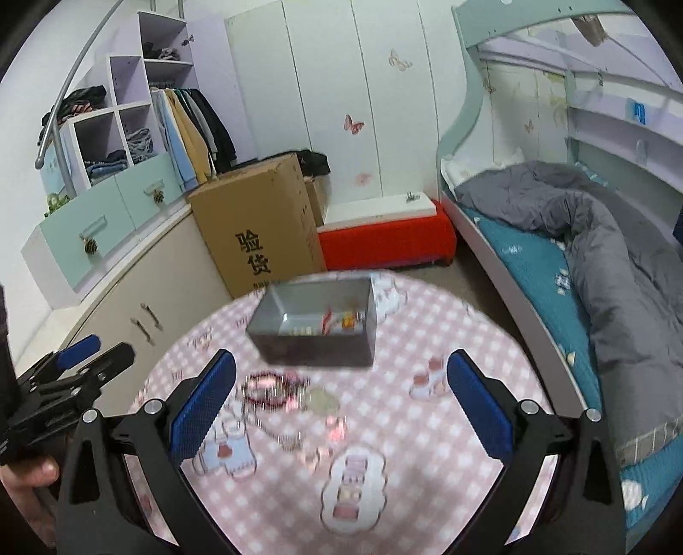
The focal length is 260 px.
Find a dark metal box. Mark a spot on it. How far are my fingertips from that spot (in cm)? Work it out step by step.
Where the fingertips would meet: pixel (342, 351), depth ≈ 12.9 cm
Dark metal box: pixel (311, 322), depth ≈ 37.3 cm
Forward = object depth - fingertip depth = 37.3 - 12.9 = 24.4 cm
Right of the fingertips ≈ -4.2 cm
Down from the fingertips ≈ 2.7 cm
Distance = sqrt(forward^2 + right^2 + down^2) = sqrt(24.4^2 + (-4.2)^2 + 2.7^2) = 24.9 cm
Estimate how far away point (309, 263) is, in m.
1.140
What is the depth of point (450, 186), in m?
1.358
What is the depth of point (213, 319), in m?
0.431
